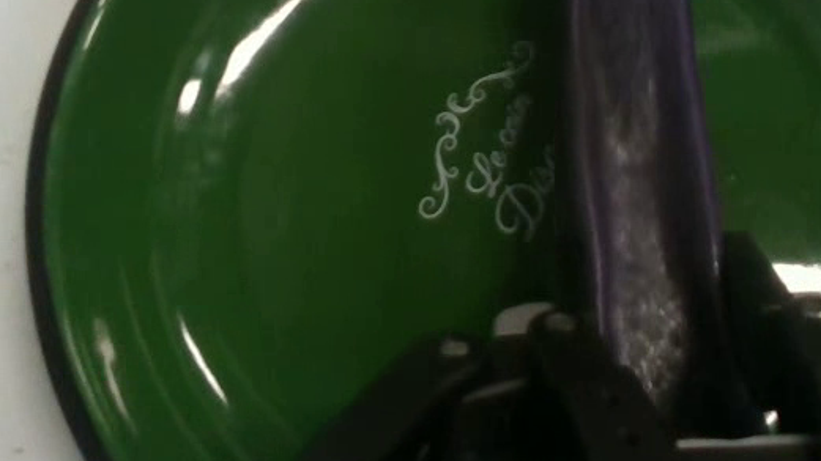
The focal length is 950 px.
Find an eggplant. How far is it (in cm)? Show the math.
Pixel: (627, 129)
Edges: (569, 84), (694, 74)
Size in the image = √((694 − 569)² + (84 − 74)²) = 125 px
Physical size ≈ 2.5 cm
Distance from the camera = focal length × physical size ÷ size in the image = 950 × 2.5 ÷ 125 = 19.0 cm
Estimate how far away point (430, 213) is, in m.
0.23
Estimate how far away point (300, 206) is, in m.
0.23
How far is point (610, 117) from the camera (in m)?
0.19
